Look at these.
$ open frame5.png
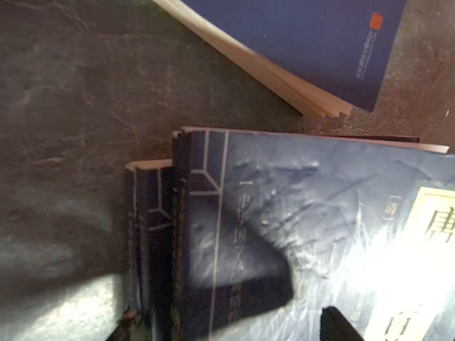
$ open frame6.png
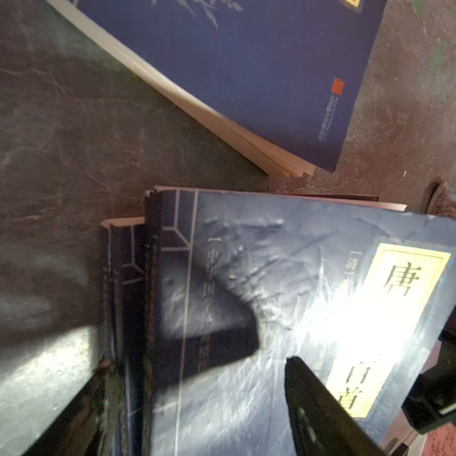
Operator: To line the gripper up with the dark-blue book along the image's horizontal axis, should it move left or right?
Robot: right
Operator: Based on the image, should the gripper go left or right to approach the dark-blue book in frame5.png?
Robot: right
